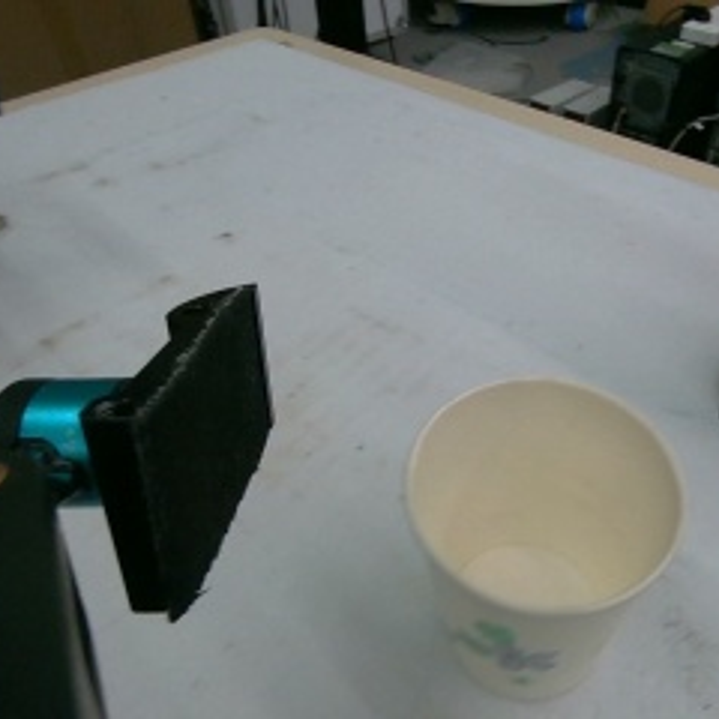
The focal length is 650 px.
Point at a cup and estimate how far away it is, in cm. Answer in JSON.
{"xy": [546, 489], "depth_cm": 21.5}
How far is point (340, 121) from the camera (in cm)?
52.2
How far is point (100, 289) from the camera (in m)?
0.361
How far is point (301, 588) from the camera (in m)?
0.231
